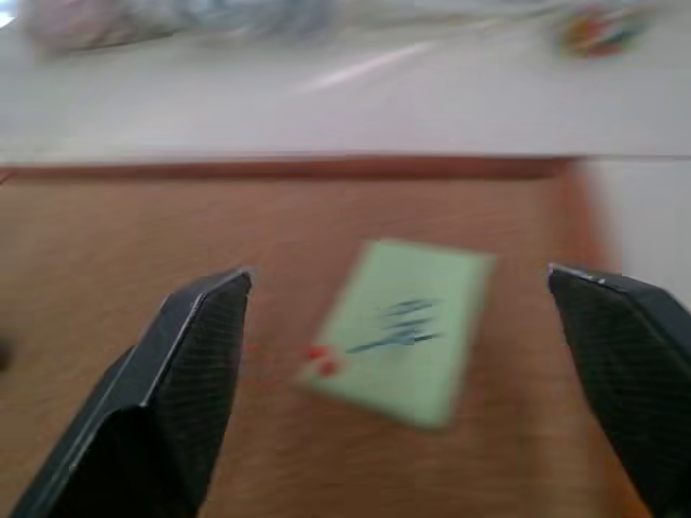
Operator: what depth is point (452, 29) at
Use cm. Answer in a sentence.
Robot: The estimated depth of point (452, 29) from the camera is 36.7 cm.
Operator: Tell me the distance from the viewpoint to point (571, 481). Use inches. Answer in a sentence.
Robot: Seen from the camera, point (571, 481) lies at a depth of 4.5 in.
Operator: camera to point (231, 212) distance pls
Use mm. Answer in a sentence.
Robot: The camera sees point (231, 212) at a depth of 229 mm.
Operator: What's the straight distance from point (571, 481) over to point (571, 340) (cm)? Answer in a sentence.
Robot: As the crow flies, point (571, 481) to point (571, 340) is 5.1 cm.
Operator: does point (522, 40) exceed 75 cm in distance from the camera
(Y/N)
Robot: N
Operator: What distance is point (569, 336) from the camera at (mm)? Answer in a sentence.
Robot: Seen from the camera, point (569, 336) lies at a depth of 93 mm.
